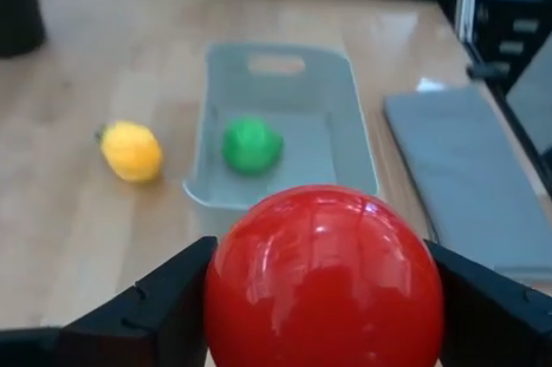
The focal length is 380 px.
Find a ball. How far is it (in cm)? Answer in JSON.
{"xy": [324, 300], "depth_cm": 6.8}
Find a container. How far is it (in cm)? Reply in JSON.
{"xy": [281, 83], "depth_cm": 40.5}
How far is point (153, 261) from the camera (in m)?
0.307
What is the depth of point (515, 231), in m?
0.344
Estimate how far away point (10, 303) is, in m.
0.274
